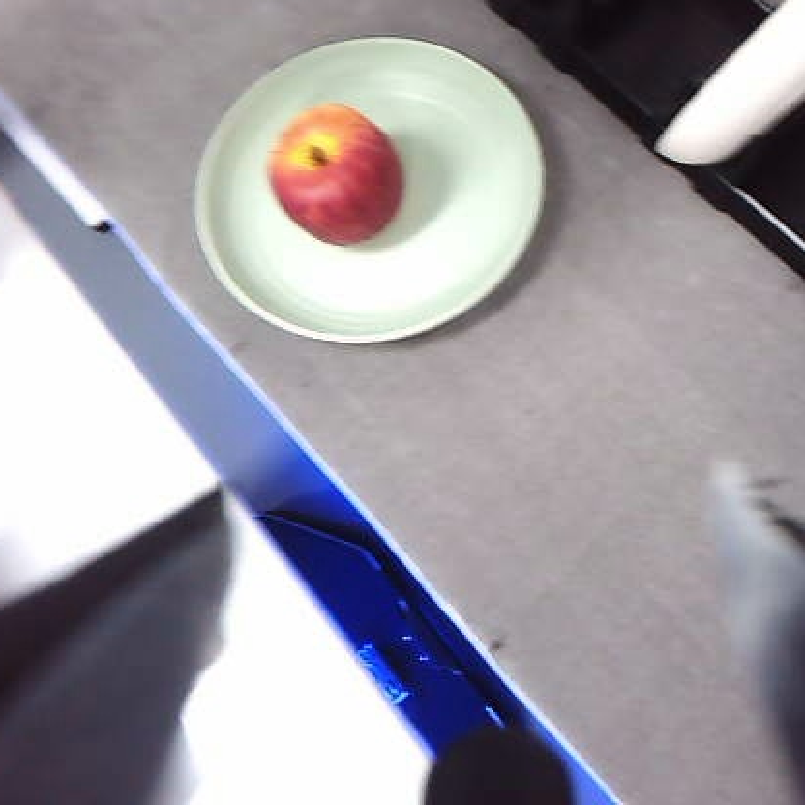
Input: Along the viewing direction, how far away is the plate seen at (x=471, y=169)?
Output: 52.7 centimetres
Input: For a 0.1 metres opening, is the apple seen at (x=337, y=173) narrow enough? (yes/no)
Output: Yes
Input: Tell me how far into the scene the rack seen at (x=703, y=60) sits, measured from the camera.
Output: 53.7 centimetres
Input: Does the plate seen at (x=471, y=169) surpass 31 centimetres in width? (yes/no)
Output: No
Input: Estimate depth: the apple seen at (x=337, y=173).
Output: 46.0 centimetres
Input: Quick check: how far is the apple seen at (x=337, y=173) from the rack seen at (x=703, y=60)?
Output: 24.0 centimetres
